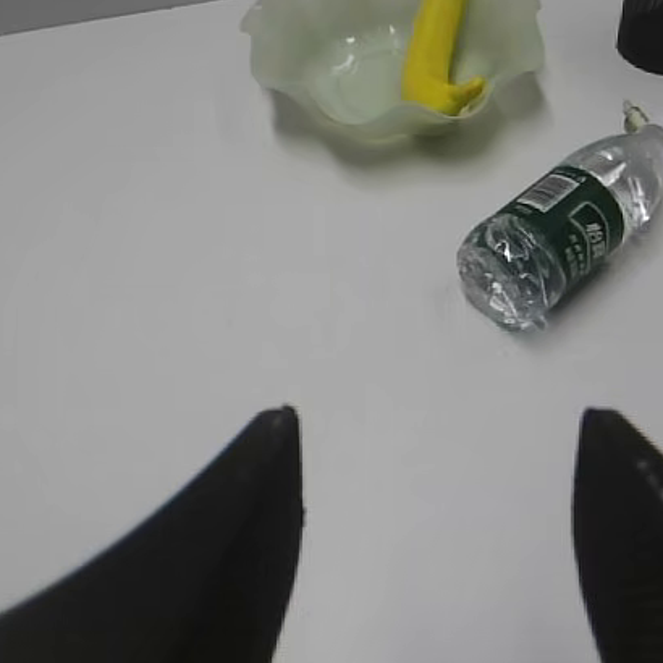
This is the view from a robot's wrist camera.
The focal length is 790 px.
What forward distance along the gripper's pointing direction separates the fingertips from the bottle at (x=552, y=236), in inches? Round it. 11 inches forward.
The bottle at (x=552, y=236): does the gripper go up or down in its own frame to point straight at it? The gripper should go down.
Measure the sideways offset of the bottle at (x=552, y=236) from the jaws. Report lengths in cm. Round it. About 6 centimetres to the right, I think.
